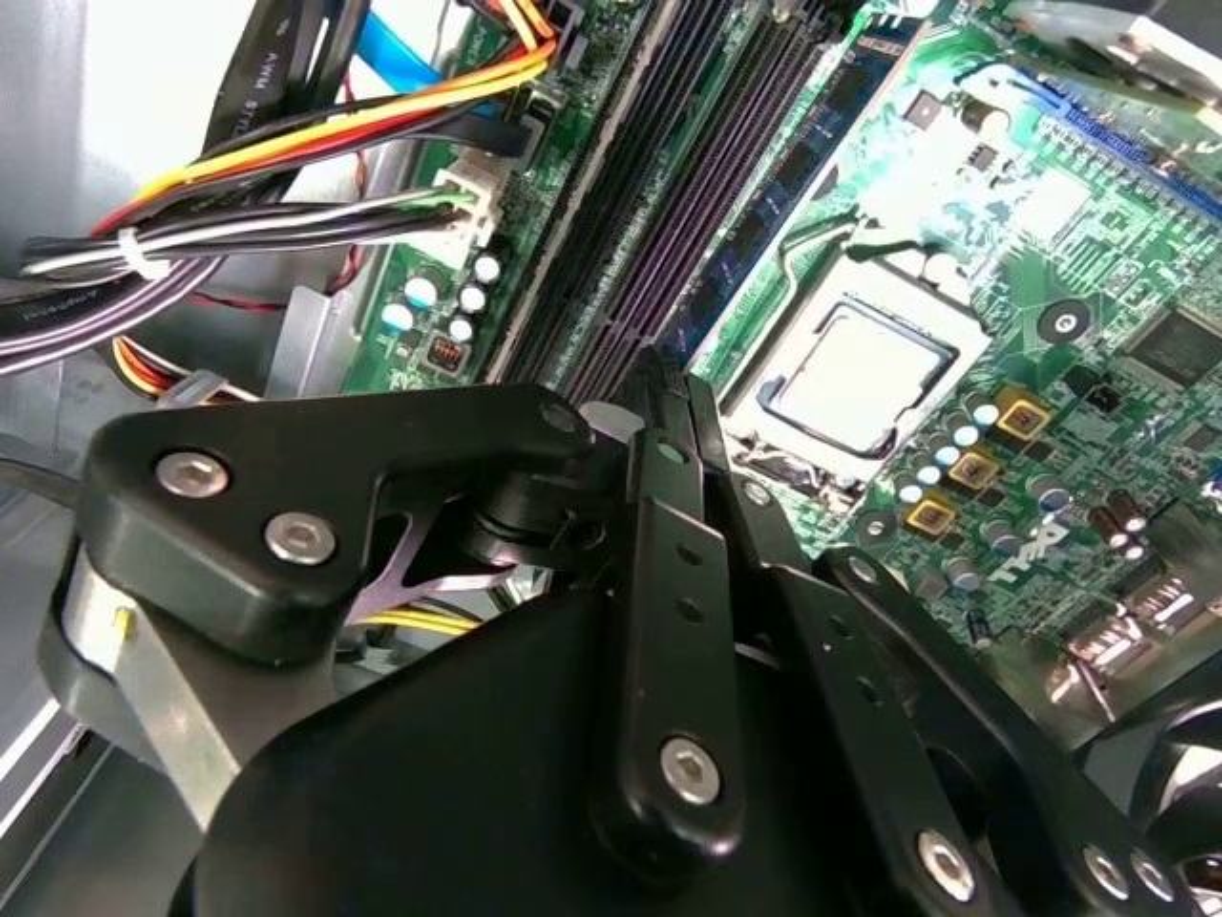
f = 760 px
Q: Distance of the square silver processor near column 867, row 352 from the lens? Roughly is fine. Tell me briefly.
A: Looks like 188 mm.
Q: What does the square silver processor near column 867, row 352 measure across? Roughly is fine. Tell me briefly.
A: Around 56 mm, I'd say.
